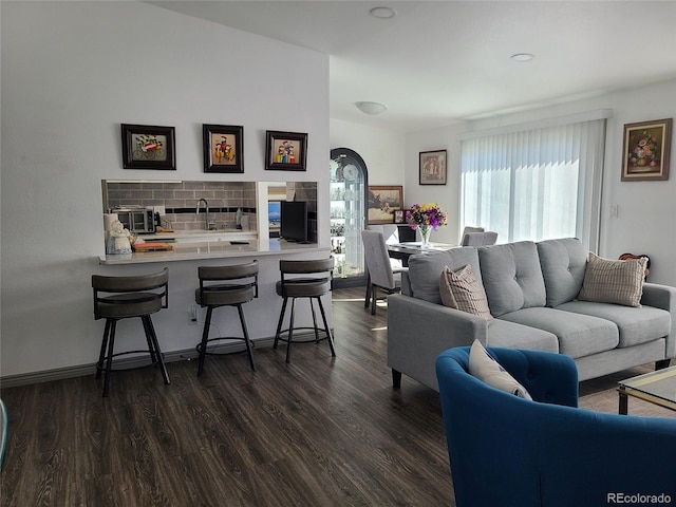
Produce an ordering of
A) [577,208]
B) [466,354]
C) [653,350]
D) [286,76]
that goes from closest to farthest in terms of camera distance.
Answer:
[466,354] < [653,350] < [286,76] < [577,208]

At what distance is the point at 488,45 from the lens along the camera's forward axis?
4.10 metres

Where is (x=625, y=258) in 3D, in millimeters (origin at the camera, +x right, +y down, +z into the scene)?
(2738, 45, 4910)

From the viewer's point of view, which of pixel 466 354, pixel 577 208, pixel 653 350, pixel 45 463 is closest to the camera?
pixel 466 354

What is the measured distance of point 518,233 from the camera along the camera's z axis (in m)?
6.17

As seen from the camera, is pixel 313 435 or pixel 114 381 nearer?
pixel 313 435

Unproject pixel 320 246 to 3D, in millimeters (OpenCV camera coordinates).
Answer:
(-165, -65, 4898)

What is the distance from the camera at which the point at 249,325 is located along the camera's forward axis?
15.2 ft

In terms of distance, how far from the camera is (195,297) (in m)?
4.09

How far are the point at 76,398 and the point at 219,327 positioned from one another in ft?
4.18

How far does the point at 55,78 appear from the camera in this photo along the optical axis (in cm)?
375

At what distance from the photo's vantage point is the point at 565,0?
3240mm

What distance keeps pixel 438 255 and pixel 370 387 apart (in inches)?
41.9

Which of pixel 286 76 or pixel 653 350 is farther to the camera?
pixel 286 76

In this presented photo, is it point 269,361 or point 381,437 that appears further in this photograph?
point 269,361

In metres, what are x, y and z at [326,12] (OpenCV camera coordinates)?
(-0.08, -1.75, 3.75)

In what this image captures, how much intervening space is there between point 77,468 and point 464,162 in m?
5.72

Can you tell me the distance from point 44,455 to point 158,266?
1746 millimetres

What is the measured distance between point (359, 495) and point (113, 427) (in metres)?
1.61

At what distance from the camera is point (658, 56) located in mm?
4055

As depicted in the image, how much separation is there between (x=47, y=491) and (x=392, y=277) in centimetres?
380

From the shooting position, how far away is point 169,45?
4.10 meters

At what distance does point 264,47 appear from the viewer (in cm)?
446
